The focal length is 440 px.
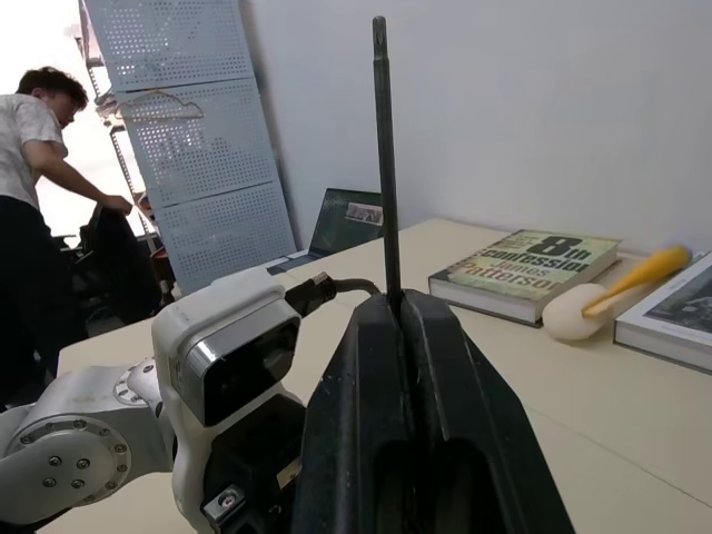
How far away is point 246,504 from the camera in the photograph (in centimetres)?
16.6

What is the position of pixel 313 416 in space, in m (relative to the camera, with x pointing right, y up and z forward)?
(-0.005, -0.022, 0.064)

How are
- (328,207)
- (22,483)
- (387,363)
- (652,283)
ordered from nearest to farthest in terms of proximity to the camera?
(387,363), (22,483), (652,283), (328,207)

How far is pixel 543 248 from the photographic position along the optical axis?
0.687 m

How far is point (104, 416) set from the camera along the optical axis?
0.668ft

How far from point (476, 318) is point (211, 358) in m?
0.476

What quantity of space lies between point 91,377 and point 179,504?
0.088 meters

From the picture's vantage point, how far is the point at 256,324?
0.156m

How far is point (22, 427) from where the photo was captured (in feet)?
0.655

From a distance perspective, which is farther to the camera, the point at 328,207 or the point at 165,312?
the point at 328,207

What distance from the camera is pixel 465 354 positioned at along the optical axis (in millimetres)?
70

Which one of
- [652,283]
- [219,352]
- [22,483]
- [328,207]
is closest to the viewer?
[219,352]

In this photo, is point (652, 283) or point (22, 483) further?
point (652, 283)

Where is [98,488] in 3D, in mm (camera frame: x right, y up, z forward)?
(-119, -107, 208)

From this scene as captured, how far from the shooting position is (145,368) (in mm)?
226

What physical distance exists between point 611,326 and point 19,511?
538 millimetres

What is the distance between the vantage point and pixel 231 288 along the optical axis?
16.5 cm

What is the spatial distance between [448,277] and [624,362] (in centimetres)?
27.1

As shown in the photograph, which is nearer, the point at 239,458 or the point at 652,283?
the point at 239,458

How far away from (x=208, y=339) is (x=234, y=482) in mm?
63

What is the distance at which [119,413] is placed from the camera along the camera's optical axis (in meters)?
0.205

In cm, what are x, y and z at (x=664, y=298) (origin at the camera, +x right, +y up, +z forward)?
(34.8, -3.8, 48.2)

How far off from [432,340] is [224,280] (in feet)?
0.379
